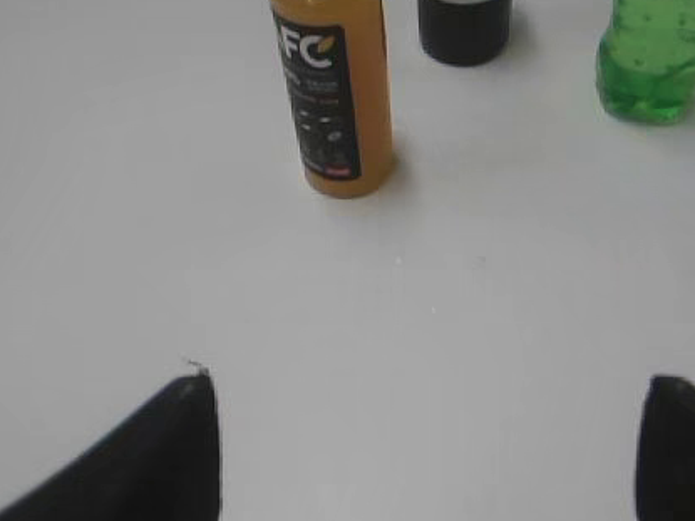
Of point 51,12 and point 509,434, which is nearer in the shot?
point 509,434

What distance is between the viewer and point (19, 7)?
0.594 m

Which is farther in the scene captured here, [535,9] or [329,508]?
[535,9]

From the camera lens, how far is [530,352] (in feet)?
1.295

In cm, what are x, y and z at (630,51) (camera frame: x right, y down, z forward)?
(15.9, -11.8, 44.8)

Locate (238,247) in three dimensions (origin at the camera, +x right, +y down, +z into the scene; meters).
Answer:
(-0.058, -0.007, 0.449)

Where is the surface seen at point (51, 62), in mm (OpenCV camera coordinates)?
(-194, -131, 555)

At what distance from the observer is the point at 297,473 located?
36.9cm

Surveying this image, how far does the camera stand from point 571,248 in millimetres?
430

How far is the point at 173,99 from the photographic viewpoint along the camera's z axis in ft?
1.724

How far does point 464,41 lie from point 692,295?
8.37 inches

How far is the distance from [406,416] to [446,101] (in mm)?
216

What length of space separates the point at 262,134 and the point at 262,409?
18.4cm

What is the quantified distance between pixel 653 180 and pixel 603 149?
35 millimetres

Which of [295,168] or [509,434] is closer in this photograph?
[509,434]

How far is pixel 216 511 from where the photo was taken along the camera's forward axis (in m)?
0.122

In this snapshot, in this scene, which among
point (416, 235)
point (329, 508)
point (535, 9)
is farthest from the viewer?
point (535, 9)

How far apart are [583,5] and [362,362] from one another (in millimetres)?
319

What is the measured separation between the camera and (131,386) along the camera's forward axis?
0.402m

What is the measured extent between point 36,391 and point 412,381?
0.177 m

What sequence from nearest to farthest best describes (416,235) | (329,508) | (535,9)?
1. (329,508)
2. (416,235)
3. (535,9)

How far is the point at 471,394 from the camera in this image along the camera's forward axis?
38.4 cm

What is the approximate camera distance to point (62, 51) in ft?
1.843
